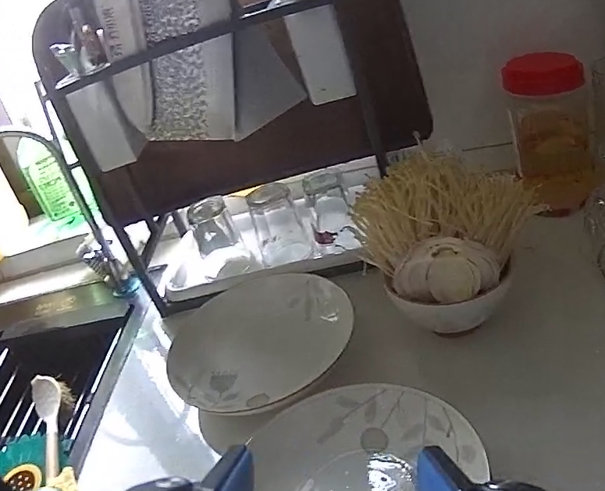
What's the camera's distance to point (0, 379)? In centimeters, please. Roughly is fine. 72 cm
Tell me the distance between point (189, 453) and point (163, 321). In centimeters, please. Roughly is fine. 21 cm
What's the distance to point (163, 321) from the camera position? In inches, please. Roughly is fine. 26 in
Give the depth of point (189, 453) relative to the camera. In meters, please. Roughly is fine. 0.47 m
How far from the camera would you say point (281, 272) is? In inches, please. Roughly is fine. 25 in
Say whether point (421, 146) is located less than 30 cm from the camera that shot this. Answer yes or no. no
